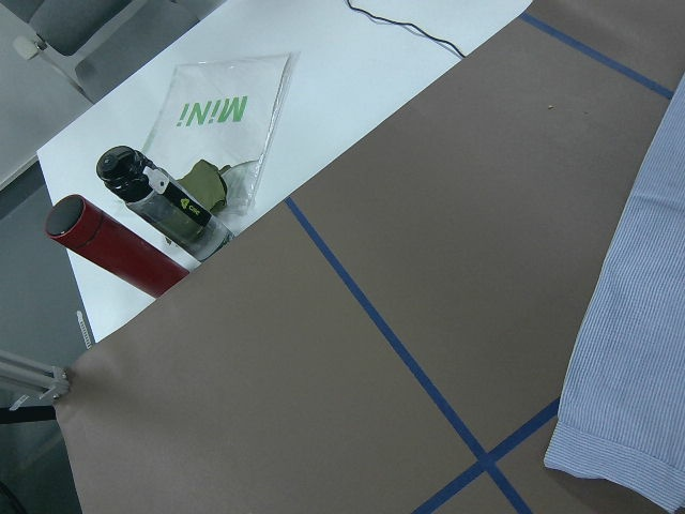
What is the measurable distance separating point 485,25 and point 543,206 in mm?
439

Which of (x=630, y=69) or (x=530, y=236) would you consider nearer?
(x=530, y=236)

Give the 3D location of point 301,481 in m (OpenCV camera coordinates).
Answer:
(-0.041, 0.219, 0.493)

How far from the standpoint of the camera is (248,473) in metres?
0.52

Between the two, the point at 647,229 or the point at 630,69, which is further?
the point at 630,69

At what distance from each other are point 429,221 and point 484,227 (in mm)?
62

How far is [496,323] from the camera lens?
49.5cm

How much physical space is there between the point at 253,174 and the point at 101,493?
1.686ft

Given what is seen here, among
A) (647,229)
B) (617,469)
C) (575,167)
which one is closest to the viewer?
(617,469)

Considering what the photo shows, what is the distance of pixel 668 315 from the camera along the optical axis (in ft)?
1.45

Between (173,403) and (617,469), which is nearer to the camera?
(617,469)

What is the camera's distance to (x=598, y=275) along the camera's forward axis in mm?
482

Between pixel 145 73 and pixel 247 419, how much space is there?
891 millimetres

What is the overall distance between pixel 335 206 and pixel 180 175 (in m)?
0.41

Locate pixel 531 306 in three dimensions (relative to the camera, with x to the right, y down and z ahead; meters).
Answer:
(0.186, 0.046, 0.491)

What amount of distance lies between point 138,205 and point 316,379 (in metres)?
0.32

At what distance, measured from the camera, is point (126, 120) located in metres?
1.05

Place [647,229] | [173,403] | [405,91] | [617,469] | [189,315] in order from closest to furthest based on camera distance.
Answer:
[617,469], [647,229], [173,403], [189,315], [405,91]

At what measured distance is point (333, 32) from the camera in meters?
0.95

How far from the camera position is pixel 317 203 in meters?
0.64

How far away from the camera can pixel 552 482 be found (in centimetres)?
42.0

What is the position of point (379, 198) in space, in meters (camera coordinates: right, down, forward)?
(0.045, -0.075, 0.613)

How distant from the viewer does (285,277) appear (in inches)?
23.97
